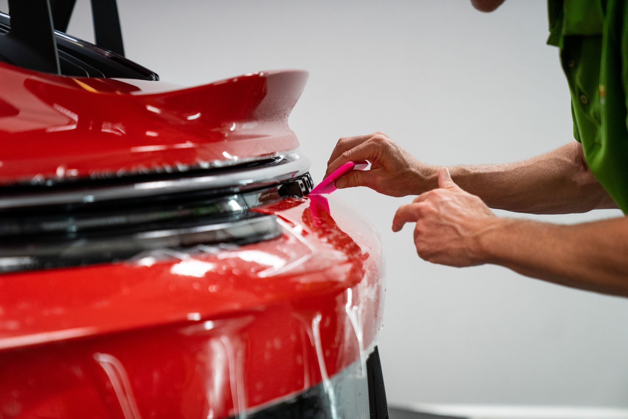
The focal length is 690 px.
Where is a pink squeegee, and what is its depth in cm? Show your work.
Location: (335, 176)
Edges: (309, 194), (365, 161)
Apparent size = sqrt((365 - 309)^2 + (194 - 161)^2) = 65 px
Physical size: about 8.0 cm
Distance = focal length * physical size / apparent size = 690 * 8.0 / 65 = 84.9 cm
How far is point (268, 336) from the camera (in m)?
0.572
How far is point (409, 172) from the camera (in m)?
1.003
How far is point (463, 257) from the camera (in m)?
0.760
